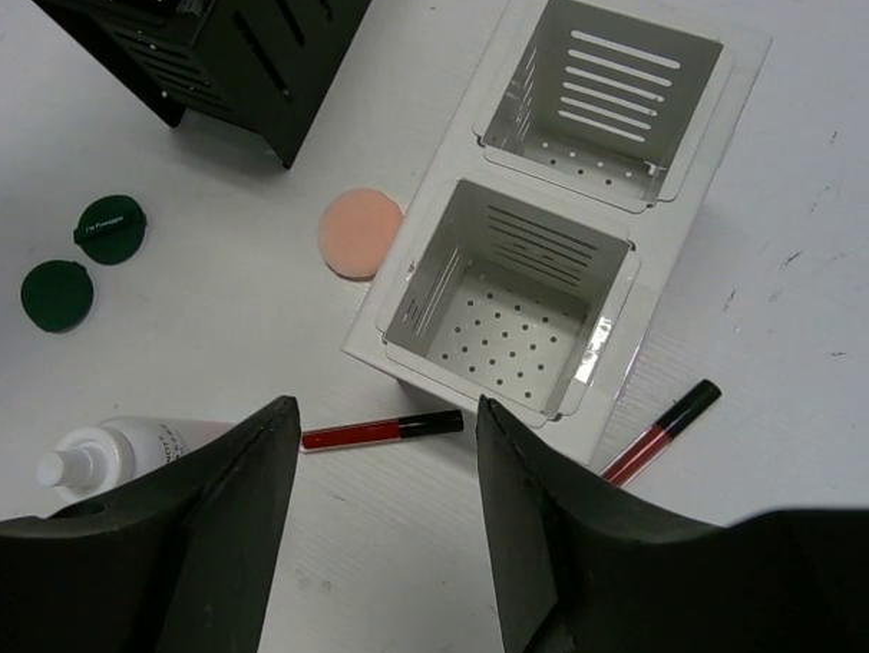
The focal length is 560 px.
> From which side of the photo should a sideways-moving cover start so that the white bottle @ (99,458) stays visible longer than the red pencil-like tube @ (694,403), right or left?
right
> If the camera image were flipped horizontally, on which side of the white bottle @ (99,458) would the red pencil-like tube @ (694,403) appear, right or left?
left
